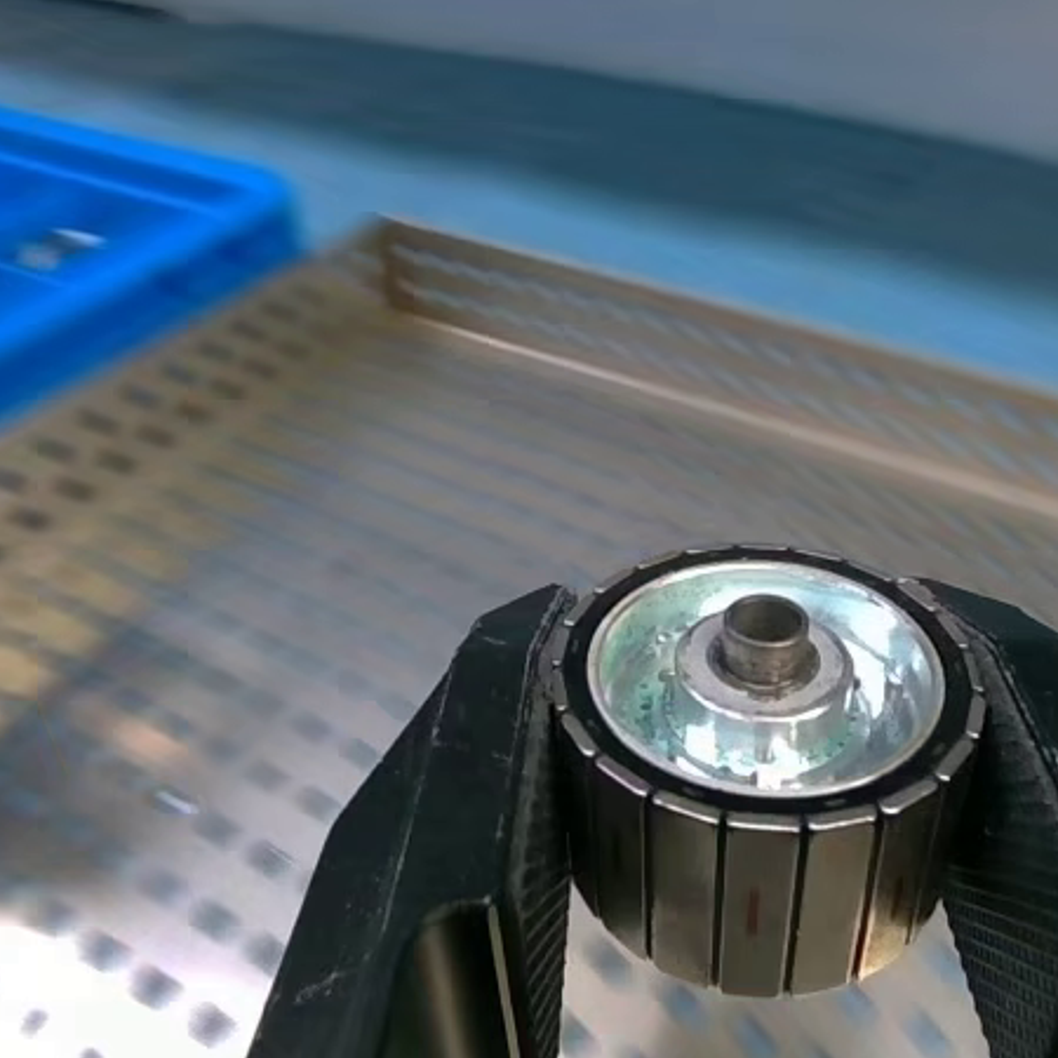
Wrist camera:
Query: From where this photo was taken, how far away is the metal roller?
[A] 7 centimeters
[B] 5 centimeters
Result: [A] 7 centimeters
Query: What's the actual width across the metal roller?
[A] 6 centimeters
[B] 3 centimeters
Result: [B] 3 centimeters
